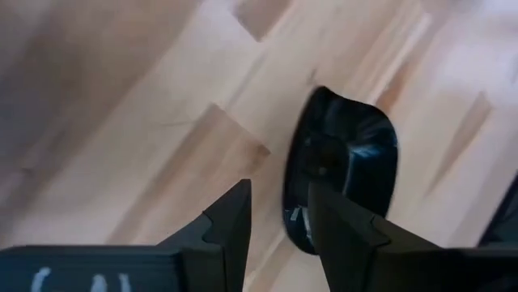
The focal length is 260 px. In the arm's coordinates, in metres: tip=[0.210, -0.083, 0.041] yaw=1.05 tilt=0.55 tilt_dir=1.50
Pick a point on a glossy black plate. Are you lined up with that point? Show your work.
Glossy black plate: at (344, 165)
Spot straight below the gripper: (241, 174)
Offset right in the picture ~ 0.059 m
Offset up in the picture ~ 0.002 m
Picture right, in the arm's axes = (cos(yaw), sin(yaw)) = (cos(1.05), sin(1.05)) = (0.498, 0.867)
Picture up, in the arm's axes = (-sin(yaw), cos(yaw)) = (-0.867, 0.498)
Move = offset right * picture right + offset up * picture up = 0.059 * (0.498, 0.867) + 0.002 * (-0.867, 0.498) = (0.028, 0.052) m
Target = tip + move = (0.210, -0.083) + (0.028, 0.052) = (0.238, -0.031) m
Length of the move = sqrt(0.028**2 + 0.052**2) = 0.059 m
Lined up (within 0.02 m)? 0.059 >= 0.02, so no
